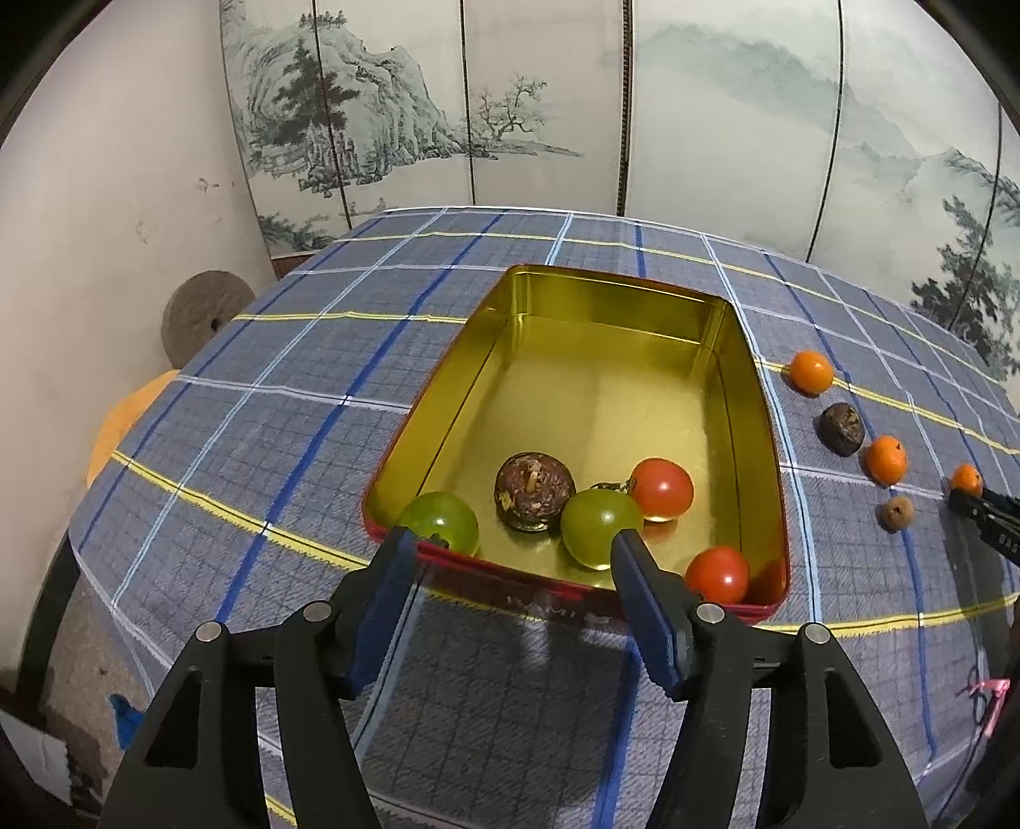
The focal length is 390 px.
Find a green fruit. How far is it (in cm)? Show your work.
Location: (593, 516)
Endpoints: (571, 555), (622, 493)
Apparent size = sqrt((622 - 571)**2 + (555 - 493)**2) = 80 px
Real size ~ 3.5 cm
Depth = focal length * real size / apparent size = 390 * 3.5 / 80 = 17.1 cm
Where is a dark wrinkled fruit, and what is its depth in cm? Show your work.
Location: (533, 490)
Endpoints: (506, 525), (553, 457)
Apparent size = sqrt((553 - 506)**2 + (525 - 457)**2) = 83 px
Real size ~ 4.0 cm
Depth = focal length * real size / apparent size = 390 * 4.0 / 83 = 18.8 cm
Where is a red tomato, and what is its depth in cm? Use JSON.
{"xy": [717, 574], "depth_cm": 14.2}
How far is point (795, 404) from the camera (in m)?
0.246
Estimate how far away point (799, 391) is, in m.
0.255
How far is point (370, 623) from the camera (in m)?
0.074
